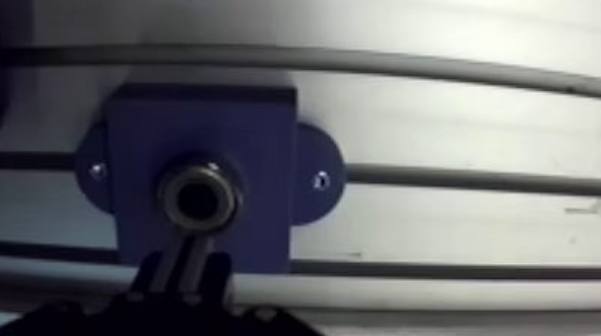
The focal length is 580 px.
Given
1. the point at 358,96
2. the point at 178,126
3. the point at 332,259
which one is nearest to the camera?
the point at 178,126

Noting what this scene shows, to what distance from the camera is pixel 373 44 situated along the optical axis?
230 mm

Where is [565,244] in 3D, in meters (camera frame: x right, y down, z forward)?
(0.135, 0.037, 0.268)

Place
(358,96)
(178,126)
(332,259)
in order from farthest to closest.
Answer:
1. (332,259)
2. (358,96)
3. (178,126)

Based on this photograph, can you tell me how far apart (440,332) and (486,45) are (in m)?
0.144

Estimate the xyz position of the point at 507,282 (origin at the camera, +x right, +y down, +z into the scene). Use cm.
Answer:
(10.7, 5.8, 27.7)

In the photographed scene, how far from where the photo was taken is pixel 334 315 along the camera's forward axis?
28.2 cm

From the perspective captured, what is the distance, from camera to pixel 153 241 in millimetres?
236

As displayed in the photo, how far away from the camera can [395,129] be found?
245mm

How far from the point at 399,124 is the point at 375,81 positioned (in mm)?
22

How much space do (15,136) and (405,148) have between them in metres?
0.179

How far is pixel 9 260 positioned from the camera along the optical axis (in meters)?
0.271

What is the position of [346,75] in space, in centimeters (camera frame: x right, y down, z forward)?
(1.9, -3.8, 23.5)

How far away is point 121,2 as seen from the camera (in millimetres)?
222

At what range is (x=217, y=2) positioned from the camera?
223 mm

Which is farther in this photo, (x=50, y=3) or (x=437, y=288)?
(x=437, y=288)

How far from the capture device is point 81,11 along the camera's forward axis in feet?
0.731

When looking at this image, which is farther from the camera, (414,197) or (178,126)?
(414,197)

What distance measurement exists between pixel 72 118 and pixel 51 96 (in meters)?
0.014

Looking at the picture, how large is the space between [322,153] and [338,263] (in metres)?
0.064

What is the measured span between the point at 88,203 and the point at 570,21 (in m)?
0.234

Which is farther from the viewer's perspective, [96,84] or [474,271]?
[474,271]

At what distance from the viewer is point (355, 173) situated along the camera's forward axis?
0.257 metres
